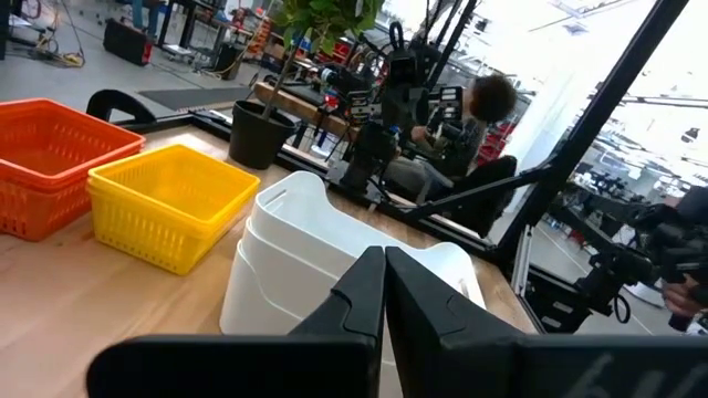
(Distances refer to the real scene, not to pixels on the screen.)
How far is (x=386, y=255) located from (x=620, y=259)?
0.907 meters

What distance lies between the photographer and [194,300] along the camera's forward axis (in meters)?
0.331

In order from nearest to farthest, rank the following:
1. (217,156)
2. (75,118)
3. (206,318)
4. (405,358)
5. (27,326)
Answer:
1. (405,358)
2. (27,326)
3. (206,318)
4. (75,118)
5. (217,156)

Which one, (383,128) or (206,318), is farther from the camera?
(383,128)

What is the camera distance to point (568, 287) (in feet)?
2.746

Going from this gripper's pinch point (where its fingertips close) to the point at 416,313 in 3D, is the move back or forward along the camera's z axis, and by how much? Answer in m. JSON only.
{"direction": "back", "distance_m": 0.040}

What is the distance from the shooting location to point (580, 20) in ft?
14.222

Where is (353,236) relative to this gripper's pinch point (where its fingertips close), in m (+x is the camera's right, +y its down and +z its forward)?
(-0.013, 0.018, 0.279)

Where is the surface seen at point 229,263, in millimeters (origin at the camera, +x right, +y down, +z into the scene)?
(-142, 69, 400)

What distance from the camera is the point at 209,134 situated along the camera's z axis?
0.745 metres

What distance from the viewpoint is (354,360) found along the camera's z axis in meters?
0.034

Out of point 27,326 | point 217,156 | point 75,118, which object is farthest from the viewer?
point 217,156

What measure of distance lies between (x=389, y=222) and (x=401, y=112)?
24.2cm

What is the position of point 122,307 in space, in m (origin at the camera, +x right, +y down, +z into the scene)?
(-0.192, 0.087, 0.291)

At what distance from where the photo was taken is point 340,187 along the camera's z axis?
2.474 feet

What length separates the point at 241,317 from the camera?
28.3cm

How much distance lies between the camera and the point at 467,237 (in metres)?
0.816

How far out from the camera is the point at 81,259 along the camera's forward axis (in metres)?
0.315

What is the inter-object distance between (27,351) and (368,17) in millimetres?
606

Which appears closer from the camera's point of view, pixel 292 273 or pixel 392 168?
pixel 292 273

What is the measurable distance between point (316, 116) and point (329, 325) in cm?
179.1

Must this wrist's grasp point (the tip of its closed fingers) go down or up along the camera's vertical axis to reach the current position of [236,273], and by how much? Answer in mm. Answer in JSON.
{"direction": "down", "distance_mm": 36}

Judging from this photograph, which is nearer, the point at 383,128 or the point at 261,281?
the point at 261,281

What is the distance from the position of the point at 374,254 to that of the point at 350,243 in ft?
0.963

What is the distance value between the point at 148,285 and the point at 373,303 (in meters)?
0.323

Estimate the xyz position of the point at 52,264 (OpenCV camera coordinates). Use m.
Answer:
(-0.255, 0.053, 0.298)

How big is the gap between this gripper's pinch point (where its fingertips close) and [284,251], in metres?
0.160
